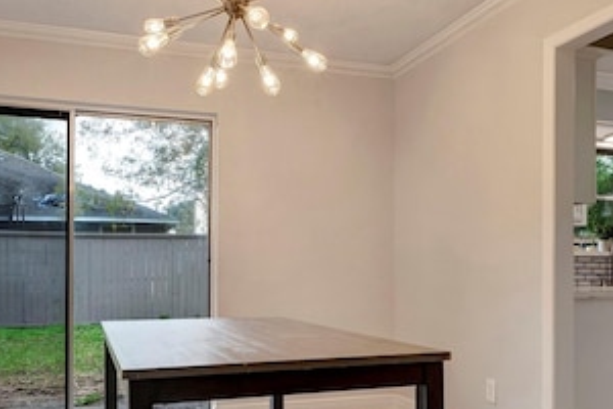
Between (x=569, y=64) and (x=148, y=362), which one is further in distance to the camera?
(x=569, y=64)

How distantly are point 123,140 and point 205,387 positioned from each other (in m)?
2.59

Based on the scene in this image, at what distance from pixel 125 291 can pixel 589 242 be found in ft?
11.9

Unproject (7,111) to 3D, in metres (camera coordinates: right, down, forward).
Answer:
(-1.79, -0.54, 3.45)

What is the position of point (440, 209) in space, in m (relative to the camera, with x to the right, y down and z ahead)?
(0.81, 0.05, 3.69)

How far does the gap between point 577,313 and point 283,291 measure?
1.73 m

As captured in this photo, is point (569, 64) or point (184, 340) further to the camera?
point (569, 64)

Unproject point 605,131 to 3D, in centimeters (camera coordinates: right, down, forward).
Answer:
(224, -52, 466)

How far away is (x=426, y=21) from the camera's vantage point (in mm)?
3522

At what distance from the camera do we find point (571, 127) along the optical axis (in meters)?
2.89

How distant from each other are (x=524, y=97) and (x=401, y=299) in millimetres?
1602

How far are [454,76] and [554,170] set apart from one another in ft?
3.37

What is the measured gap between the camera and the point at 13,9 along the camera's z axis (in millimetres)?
3193

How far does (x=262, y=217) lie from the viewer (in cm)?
384

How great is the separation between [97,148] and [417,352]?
2679 mm

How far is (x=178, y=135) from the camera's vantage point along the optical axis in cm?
382

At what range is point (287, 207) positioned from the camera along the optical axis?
392cm

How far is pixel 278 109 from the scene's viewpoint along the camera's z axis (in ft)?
12.9

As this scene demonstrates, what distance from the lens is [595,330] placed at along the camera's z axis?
120 inches

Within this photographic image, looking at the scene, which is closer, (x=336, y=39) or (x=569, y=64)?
(x=569, y=64)

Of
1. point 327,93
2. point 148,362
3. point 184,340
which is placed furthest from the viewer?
point 327,93

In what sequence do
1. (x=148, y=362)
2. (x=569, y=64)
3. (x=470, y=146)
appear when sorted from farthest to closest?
(x=470, y=146)
(x=569, y=64)
(x=148, y=362)

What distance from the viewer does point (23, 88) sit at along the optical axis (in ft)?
11.2
